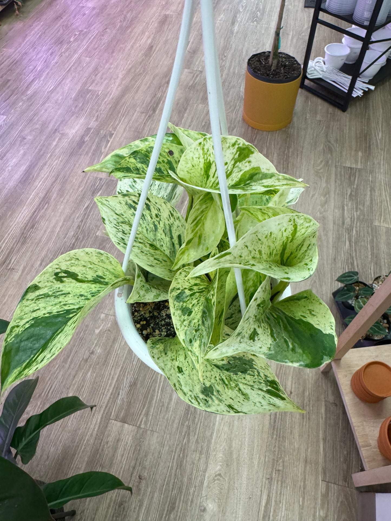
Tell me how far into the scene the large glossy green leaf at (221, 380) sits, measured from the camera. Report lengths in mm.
416
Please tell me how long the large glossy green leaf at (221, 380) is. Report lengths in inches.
5.0
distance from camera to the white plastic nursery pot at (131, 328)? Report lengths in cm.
44.9
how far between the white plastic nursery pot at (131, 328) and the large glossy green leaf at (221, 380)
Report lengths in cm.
9.2
